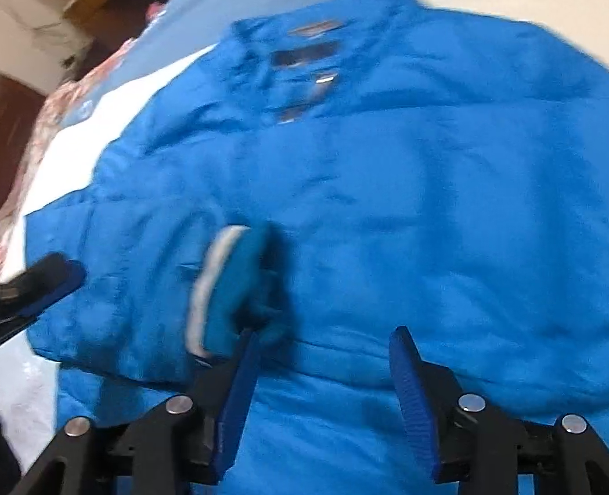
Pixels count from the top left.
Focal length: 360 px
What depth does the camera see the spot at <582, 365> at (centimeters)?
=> approximately 11.8 cm
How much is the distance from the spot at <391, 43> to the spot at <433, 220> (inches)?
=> approximately 5.5 in
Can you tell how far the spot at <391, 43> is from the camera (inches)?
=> approximately 8.5 in
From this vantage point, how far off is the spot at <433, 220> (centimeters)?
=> approximately 16.6 cm
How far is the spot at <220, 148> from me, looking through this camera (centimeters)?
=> approximately 26.3 cm
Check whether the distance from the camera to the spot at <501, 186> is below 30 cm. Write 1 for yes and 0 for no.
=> 1
